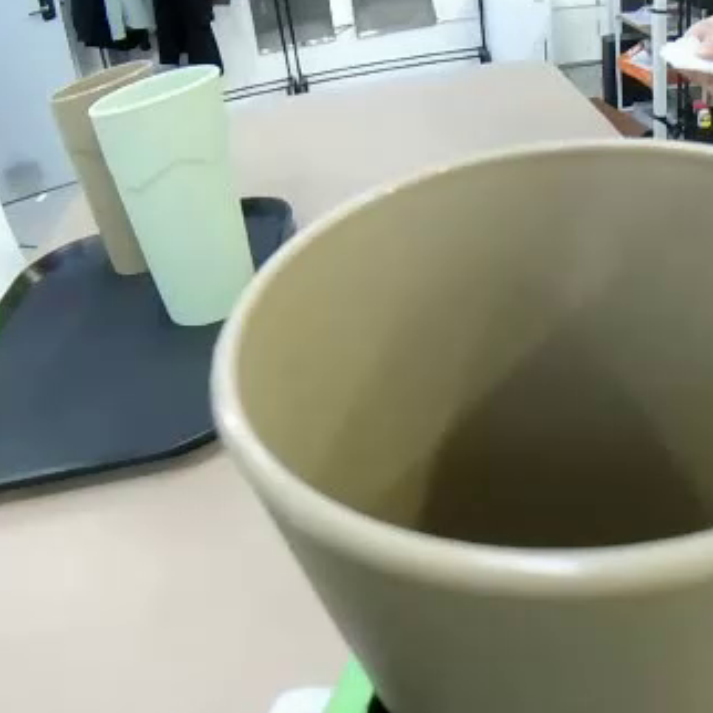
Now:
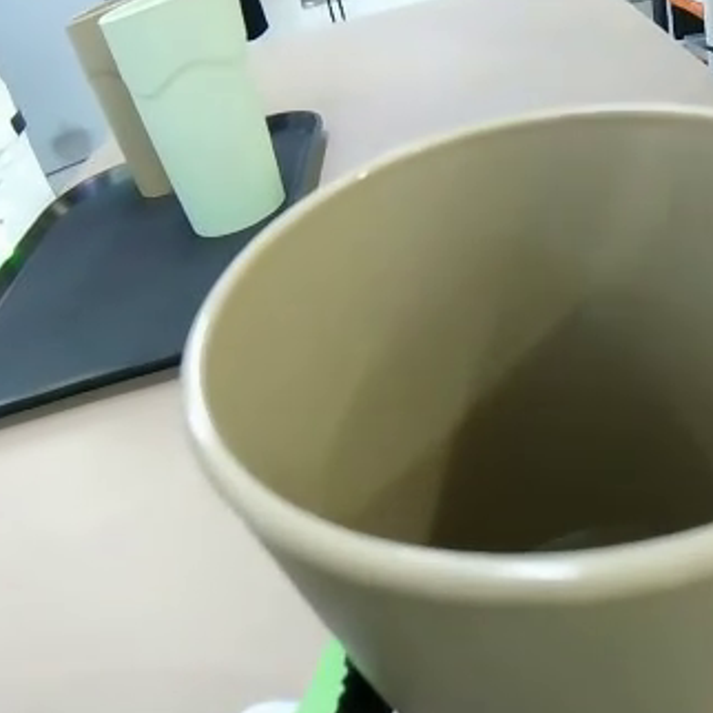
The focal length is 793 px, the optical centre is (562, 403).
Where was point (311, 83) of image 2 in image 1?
[278, 162]
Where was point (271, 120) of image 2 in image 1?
[245, 204]
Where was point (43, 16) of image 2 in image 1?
[4, 46]
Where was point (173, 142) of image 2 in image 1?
[156, 235]
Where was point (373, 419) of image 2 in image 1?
moved
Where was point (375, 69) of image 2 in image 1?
[340, 153]
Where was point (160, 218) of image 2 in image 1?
[136, 299]
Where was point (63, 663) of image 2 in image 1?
out of view
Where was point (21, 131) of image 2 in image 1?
out of view
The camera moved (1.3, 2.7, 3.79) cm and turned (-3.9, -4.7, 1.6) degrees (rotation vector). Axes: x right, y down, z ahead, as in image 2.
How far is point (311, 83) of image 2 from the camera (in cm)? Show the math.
Same point in image 1: (278, 162)
Lens distortion: too large to triangulate
Estimated depth ≈ 71.6 cm
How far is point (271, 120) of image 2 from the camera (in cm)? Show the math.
Same point in image 1: (245, 204)
Lens distortion: too large to triangulate
Estimated depth ≈ 60.6 cm
